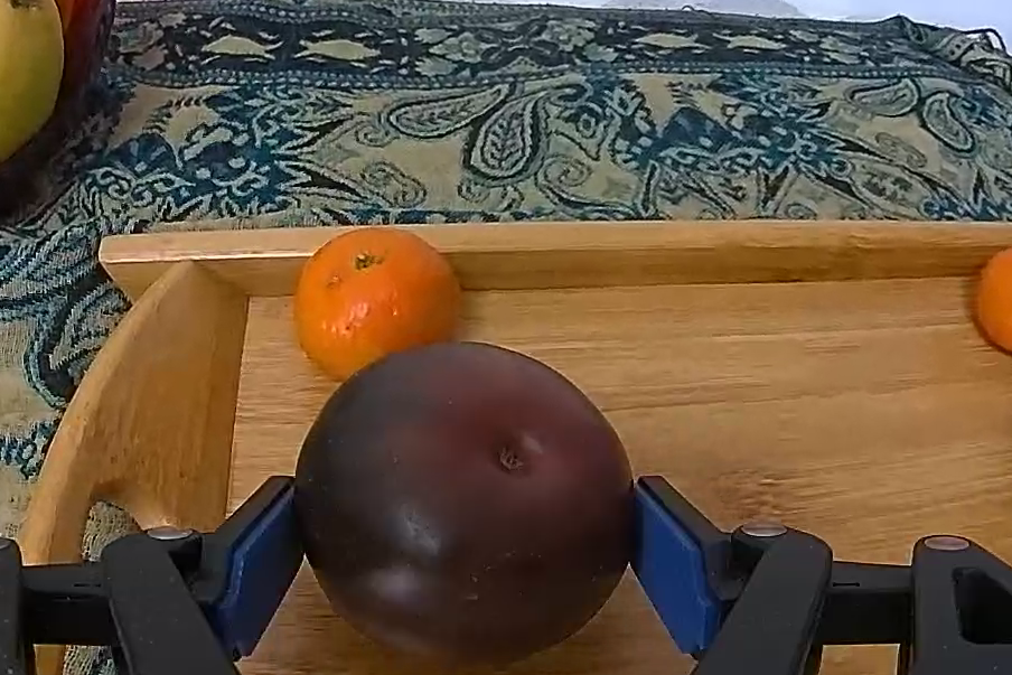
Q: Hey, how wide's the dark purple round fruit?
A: Roughly 2 in.
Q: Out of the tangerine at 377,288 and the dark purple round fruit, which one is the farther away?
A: The tangerine.
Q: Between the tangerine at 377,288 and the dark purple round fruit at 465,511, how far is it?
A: Roughly 3 in.
